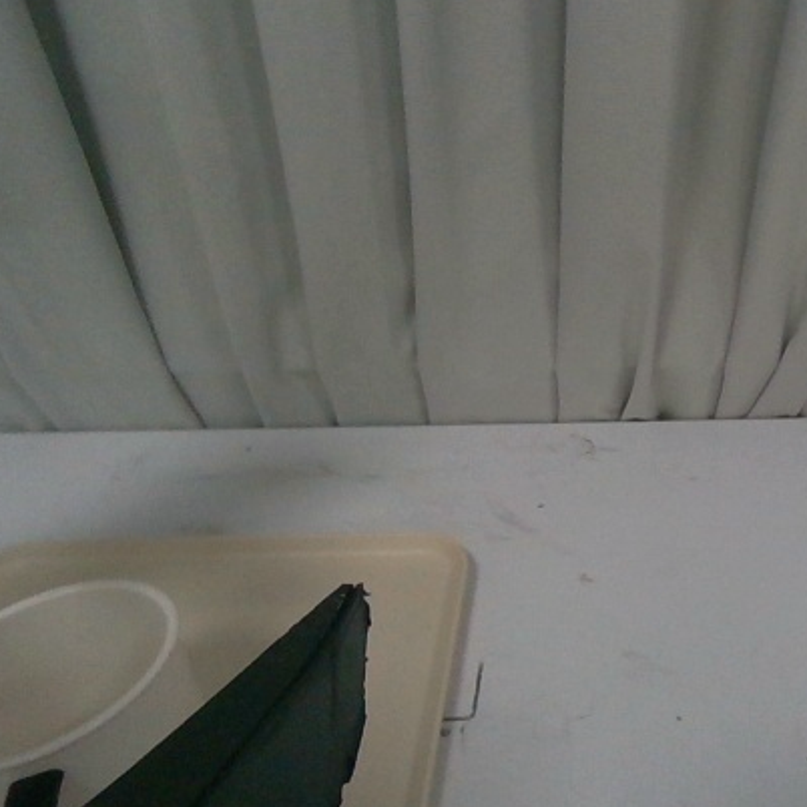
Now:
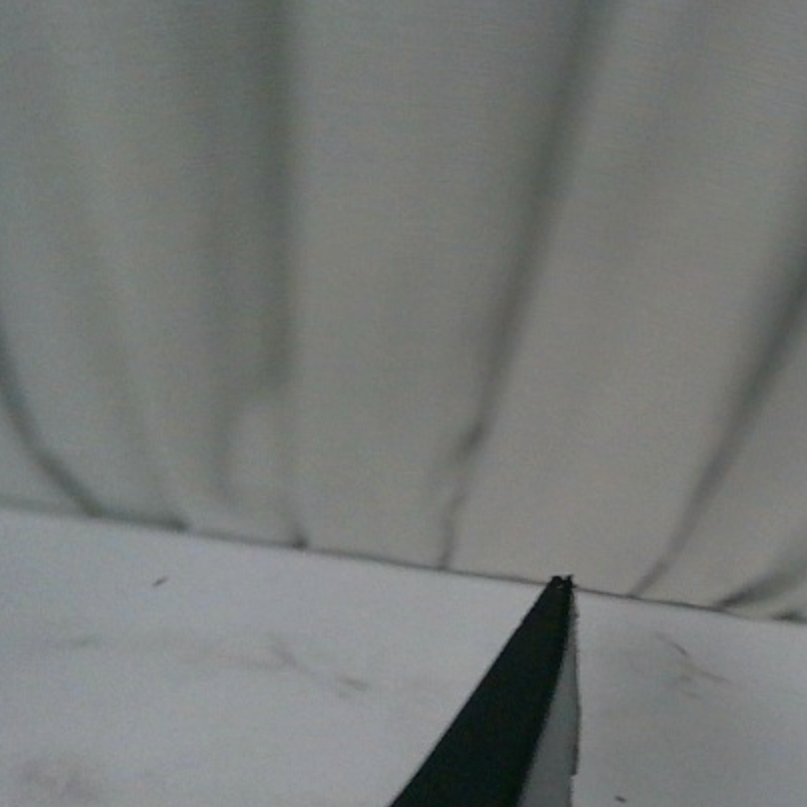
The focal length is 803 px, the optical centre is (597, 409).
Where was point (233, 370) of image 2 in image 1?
[268, 280]
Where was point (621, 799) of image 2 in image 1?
[550, 518]
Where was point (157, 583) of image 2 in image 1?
[251, 464]
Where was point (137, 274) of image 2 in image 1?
[210, 230]
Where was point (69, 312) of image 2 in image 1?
[180, 265]
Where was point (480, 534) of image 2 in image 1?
[438, 381]
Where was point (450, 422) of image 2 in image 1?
[388, 284]
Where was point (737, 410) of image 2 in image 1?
[540, 235]
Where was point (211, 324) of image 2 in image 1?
[251, 251]
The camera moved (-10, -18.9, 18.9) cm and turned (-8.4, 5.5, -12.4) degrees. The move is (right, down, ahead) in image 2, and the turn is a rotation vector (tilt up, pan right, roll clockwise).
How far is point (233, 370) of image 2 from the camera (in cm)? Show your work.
Same point in image 1: (268, 280)
Lens distortion: small
Without the rotation = (268, 280) rotated by (8.4, -5.5, 12.4) degrees = (210, 64)
Disparity in y = 64 - 370 = -306 px
Pixels from centre = 64 - 409 = -345 px
Depth = (focal length * move down - pixels from centre * move ahead) / disparity = (803 * (-18.9) - (-345) * 18.9) / (-306) = (-15176.7 - (-6520.5)) / (-306) = -8656.2 / (-306) = 28.3 cm
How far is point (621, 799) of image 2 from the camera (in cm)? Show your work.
Same point in image 1: (550, 518)
Lens distortion: small
Without the rotation = (550, 518) rotated by (8.4, -5.5, 12.4) degrees = (463, 380)
Disparity in y = 380 - 799 = -419 px
Pixels from centre = 380 - 409 = -29 px
Depth = (focal length * move down - pixels from centre * move ahead) / disparity = (803 * (-18.9) - (-29) * 18.9) / (-419) = (-15176.7 - (-548.1)) / (-419) = -14628.6 / (-419) = 34.9 cm
